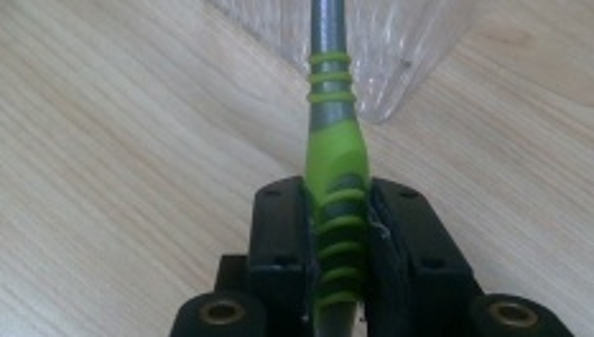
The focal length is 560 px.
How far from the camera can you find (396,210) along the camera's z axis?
0.090 metres

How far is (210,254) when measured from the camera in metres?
0.206

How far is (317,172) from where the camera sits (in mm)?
96

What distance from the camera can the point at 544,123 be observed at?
0.229m

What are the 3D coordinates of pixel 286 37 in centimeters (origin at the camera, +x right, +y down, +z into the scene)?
(-0.4, -5.0, 21.7)

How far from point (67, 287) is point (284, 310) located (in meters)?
0.151

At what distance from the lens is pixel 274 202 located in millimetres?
94

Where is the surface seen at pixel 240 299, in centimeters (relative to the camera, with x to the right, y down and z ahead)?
(-0.8, 1.8, 7.3)

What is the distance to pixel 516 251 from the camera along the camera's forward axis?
21.0cm

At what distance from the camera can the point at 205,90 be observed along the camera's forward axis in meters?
0.229

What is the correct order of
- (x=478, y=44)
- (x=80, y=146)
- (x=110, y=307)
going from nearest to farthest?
(x=110, y=307) → (x=80, y=146) → (x=478, y=44)

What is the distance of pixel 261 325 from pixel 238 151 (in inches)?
6.12

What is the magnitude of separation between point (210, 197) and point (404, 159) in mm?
78

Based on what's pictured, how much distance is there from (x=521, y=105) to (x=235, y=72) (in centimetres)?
11.8

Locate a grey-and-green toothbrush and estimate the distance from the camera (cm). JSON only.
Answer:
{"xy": [327, 113], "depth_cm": 9.4}

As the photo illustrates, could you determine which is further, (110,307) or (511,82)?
(511,82)

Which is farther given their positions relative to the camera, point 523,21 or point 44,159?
point 523,21

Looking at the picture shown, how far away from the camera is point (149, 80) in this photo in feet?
0.755
